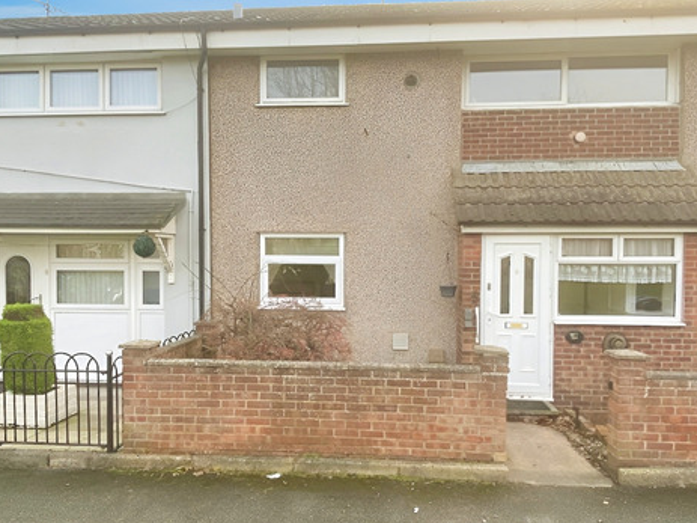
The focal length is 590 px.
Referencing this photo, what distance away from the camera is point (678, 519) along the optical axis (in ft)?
14.4

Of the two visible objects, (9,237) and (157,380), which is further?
(9,237)

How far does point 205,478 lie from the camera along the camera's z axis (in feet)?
17.2

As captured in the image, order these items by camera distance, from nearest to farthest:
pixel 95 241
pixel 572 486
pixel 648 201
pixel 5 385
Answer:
pixel 572 486
pixel 5 385
pixel 648 201
pixel 95 241

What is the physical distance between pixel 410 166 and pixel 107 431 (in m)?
5.51

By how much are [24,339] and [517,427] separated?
5.73m

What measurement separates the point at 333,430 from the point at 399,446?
0.64 meters

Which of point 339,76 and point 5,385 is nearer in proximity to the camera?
point 5,385

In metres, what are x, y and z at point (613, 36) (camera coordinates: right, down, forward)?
(3.62, -3.02, 8.45)

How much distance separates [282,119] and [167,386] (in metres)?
4.97

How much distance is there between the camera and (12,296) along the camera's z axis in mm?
9422

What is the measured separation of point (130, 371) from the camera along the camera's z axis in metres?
5.62

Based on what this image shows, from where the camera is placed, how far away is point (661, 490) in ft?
16.3

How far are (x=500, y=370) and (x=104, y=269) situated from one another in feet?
21.8

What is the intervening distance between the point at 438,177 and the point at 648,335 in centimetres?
361

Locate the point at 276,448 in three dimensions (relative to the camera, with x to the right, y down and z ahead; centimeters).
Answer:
(-69, 179, 548)

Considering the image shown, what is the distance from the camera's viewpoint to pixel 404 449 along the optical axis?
5.38 metres

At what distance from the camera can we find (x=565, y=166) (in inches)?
346

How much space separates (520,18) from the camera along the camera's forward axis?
853cm

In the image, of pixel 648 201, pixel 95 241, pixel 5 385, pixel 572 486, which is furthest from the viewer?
pixel 95 241

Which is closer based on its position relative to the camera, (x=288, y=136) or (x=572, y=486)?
(x=572, y=486)

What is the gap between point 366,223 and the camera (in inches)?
349

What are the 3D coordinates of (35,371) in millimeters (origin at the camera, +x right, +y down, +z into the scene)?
(-3148, 1117, 5810)
